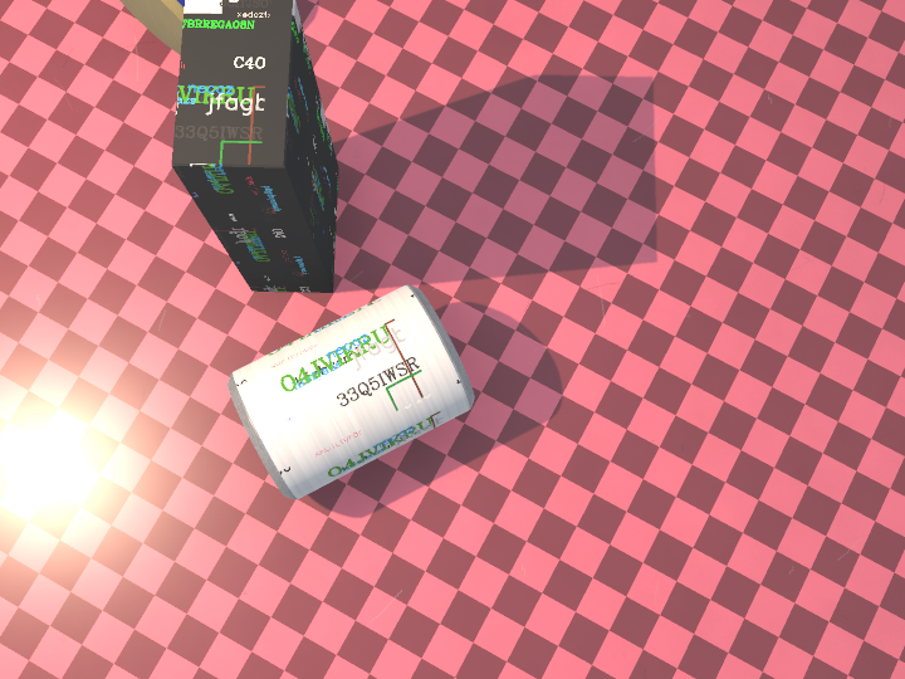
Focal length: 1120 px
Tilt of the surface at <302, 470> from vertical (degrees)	38
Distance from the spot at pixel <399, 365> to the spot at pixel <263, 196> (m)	0.115
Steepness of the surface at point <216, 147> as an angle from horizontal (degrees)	0
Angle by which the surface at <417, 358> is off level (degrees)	13
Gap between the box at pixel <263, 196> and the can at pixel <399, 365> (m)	0.026
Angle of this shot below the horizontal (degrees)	77
